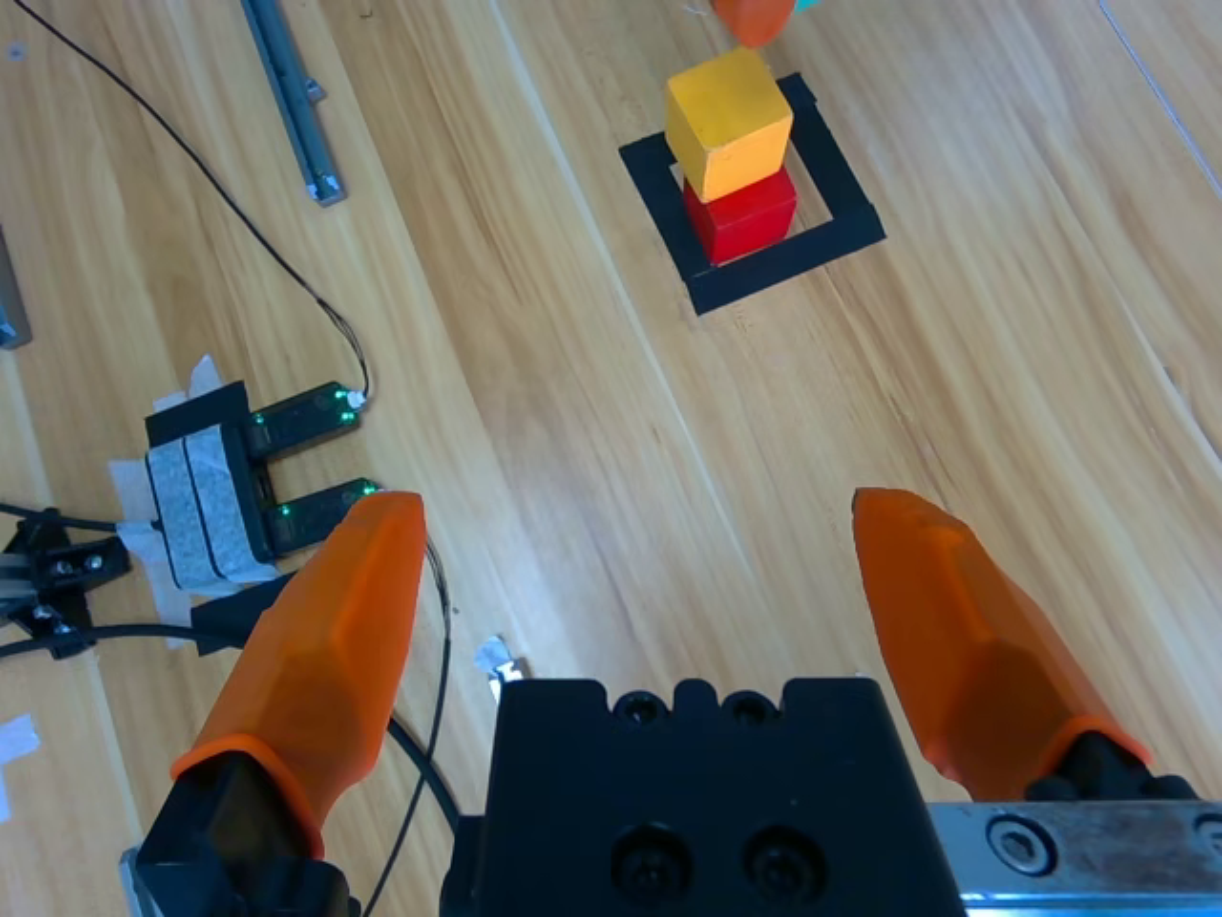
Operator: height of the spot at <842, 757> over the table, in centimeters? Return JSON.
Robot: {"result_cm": 27.8}
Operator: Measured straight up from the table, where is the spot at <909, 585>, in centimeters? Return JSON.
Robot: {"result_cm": 23.0}
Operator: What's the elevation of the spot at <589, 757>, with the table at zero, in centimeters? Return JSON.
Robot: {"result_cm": 28.0}
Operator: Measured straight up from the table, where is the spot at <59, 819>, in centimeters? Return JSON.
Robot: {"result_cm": 0.0}
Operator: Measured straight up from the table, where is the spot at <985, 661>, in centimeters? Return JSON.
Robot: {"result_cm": 25.0}
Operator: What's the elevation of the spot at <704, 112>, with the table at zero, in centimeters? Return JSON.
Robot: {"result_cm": 8.0}
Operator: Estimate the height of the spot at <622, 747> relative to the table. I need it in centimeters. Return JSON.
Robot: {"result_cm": 27.9}
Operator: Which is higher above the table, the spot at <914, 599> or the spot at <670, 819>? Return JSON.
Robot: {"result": "spot at <670, 819>"}
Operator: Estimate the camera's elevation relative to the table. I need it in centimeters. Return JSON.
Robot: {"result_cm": 35.7}
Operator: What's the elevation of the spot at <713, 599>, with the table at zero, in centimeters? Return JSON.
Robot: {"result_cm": 0.0}
